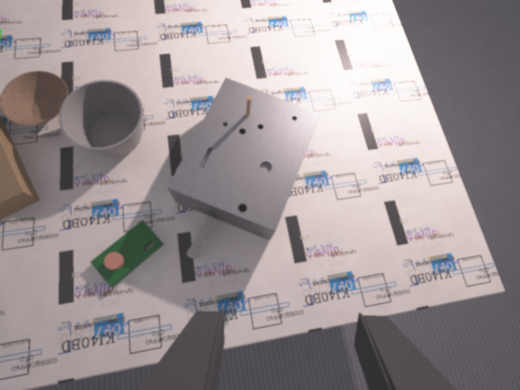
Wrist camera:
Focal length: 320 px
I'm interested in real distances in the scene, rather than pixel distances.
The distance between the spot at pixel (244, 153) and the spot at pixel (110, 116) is 258 mm.
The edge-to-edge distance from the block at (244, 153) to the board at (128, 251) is 56 mm.
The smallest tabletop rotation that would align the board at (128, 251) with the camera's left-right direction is 44°.
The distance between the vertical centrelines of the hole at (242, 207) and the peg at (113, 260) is 197 mm.
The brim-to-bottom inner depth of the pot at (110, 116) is 62 mm.
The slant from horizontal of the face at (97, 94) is 76°.
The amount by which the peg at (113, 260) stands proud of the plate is 10 mm.
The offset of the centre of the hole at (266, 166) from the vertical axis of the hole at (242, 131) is 68 mm.
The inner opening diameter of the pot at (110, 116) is 115 mm.
